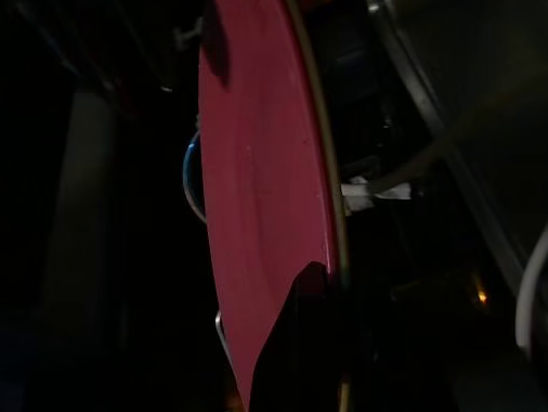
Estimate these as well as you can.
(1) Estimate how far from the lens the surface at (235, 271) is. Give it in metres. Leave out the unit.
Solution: 0.231
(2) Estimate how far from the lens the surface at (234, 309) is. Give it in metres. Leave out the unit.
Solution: 0.236
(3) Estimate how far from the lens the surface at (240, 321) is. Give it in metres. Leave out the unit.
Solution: 0.227
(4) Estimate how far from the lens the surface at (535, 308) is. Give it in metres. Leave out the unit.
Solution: 0.352
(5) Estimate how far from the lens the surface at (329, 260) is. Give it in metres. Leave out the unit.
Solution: 0.088
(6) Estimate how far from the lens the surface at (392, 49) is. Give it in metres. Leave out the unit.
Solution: 0.584
